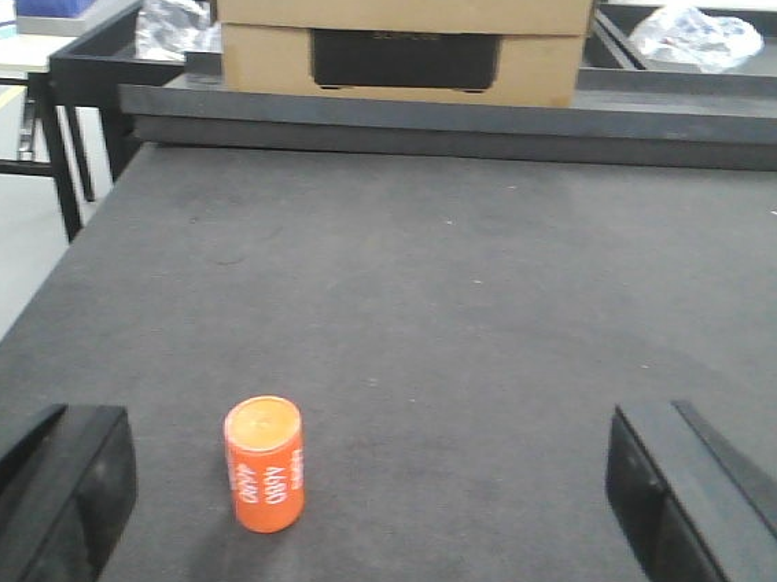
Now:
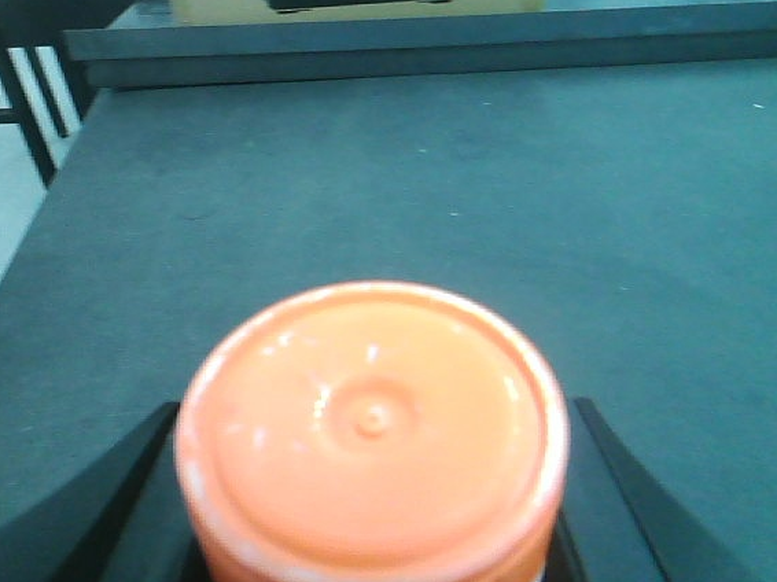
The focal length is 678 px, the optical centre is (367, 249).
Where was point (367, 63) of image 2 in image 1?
[400, 141]
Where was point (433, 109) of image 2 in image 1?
[460, 187]
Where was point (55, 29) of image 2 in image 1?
[105, 92]
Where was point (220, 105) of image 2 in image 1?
[257, 166]
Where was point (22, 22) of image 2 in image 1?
[74, 83]
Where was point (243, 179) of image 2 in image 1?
[274, 232]
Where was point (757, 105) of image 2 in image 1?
[774, 212]
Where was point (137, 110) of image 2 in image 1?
[178, 164]
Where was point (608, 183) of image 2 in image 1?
[630, 268]
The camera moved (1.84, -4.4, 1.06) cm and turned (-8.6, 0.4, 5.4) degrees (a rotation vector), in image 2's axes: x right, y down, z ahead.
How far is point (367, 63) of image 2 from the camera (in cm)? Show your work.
In image 1: (400, 141)
Lens distortion: small
With the camera's turn undone = (400, 141) rotated by (8.6, -0.4, -5.4) degrees = (381, 31)
Parallax in y = 31 - 63 = -32 px
Pixels from centre = 31 - 249 = -218 px
Depth = (focal length * move down - pixels from centre * move ahead) / parallax = (678 * (-4.4) - (-218) * 1.06) / (-32) = (-2983.2 - (-231.08)) / (-32) = -2752.12 / (-32) = 86.0 cm
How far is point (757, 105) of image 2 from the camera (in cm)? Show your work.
In image 1: (774, 212)
Lens distortion: small
With the camera's turn undone = (774, 212) rotated by (8.6, -0.4, -5.4) degrees = (767, 70)
Parallax in y = 70 - 105 = -35 px
Pixels from centre = 70 - 249 = -179 px
Depth = (focal length * move down - pixels from centre * move ahead) / parallax = (678 * (-4.4) - (-179) * 1.06) / (-35) = (-2983.2 - (-189.74)) / (-35) = -2793.46 / (-35) = 79.8 cm
